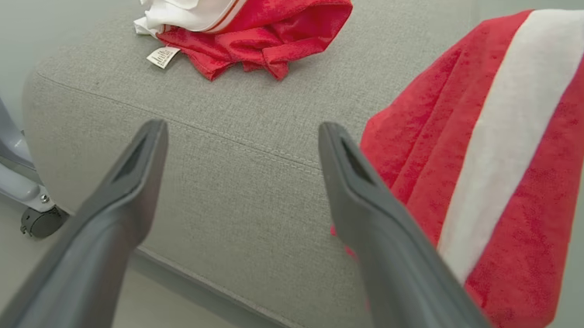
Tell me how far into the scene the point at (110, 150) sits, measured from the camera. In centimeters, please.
40.2 centimeters.
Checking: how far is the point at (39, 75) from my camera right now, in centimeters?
43.0 centimeters.
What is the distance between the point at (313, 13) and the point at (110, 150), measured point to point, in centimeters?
26.5 centimeters.
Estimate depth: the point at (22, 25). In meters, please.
0.626 meters.
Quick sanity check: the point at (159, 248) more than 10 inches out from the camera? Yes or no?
Yes.
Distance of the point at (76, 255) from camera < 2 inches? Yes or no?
No.
